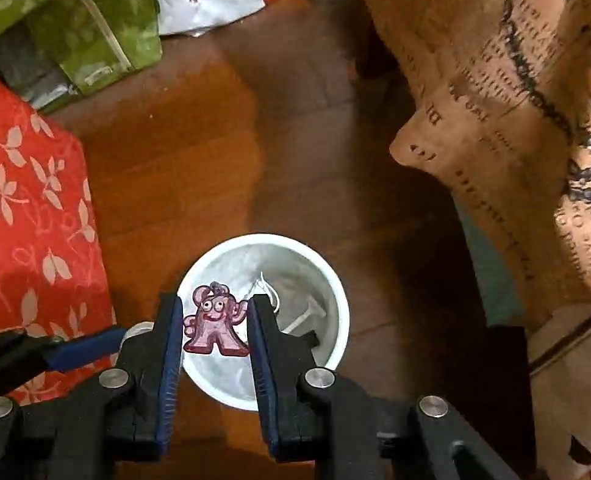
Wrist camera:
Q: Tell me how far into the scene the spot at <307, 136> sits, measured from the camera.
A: 61.4cm
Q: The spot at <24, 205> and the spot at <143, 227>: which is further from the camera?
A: The spot at <143, 227>
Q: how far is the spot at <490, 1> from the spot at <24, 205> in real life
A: 53.8cm
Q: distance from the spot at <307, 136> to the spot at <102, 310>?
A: 44.0cm
